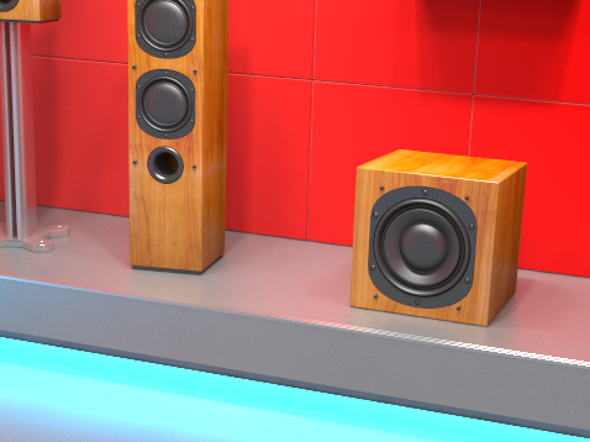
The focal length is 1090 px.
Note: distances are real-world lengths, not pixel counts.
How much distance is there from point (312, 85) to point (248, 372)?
93 centimetres

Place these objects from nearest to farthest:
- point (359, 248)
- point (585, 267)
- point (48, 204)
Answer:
point (359, 248), point (585, 267), point (48, 204)

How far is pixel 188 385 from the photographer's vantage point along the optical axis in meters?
2.89

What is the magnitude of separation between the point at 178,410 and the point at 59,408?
0.29 metres

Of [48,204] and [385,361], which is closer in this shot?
[385,361]

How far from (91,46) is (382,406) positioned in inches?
62.8

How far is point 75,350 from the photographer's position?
10.3 ft

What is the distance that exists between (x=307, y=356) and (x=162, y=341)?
1.30ft

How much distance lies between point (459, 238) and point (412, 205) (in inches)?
5.6

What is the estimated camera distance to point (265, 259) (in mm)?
3216

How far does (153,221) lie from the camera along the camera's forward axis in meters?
3.02

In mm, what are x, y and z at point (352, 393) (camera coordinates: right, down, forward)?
(150, 451, 2844)

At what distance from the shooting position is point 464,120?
10.5 ft

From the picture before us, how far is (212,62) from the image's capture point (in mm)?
2979

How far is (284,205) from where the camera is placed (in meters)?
3.47

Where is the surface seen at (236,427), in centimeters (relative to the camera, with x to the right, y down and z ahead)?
(-14, 50, 263)

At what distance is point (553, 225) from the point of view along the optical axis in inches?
124

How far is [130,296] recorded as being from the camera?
2.81 m

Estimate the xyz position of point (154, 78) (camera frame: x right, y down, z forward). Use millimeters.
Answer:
(-362, -370, 2932)

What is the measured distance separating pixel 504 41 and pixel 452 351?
104cm

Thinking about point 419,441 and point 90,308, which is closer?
point 419,441

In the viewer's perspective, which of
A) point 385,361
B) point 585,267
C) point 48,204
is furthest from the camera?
point 48,204

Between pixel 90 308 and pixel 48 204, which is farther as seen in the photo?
pixel 48 204
